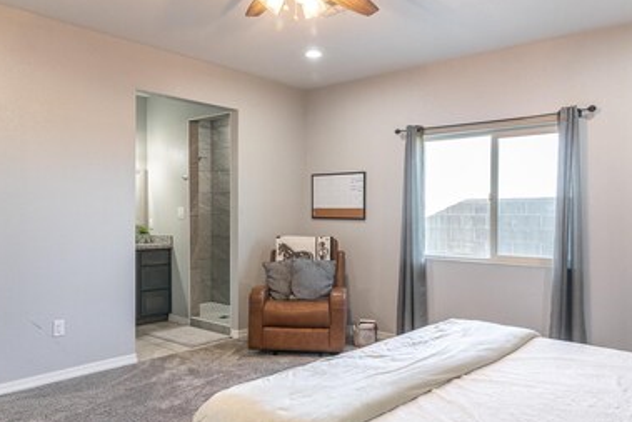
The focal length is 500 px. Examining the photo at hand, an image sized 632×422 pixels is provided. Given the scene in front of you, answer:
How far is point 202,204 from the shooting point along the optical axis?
19.0ft

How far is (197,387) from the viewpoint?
11.6ft

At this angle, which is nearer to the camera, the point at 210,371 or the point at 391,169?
the point at 210,371

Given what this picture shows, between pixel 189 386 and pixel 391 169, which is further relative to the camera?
pixel 391 169

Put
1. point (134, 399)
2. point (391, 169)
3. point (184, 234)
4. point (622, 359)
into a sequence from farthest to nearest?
1. point (184, 234)
2. point (391, 169)
3. point (134, 399)
4. point (622, 359)

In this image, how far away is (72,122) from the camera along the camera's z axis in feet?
12.5

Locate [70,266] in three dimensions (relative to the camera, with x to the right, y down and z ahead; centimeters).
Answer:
(-183, 42, 380)

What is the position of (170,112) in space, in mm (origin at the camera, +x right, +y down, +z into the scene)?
(-1694, -1135, 6019)

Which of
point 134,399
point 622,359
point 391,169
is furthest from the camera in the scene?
point 391,169

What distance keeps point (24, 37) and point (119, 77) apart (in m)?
0.69

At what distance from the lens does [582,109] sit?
3794 millimetres

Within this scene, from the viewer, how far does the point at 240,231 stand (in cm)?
502

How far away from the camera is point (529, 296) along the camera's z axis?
13.1 feet

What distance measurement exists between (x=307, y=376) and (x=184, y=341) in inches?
128

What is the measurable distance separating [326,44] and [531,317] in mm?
2752

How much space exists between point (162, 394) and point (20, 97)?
226 centimetres

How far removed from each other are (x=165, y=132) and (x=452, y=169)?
344cm

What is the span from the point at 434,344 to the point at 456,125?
8.43 feet

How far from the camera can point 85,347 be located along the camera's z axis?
386cm

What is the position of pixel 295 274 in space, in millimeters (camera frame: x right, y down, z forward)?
(-180, 586, 4564)

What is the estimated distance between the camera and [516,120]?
163 inches

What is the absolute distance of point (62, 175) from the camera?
12.3 ft

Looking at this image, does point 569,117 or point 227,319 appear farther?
point 227,319
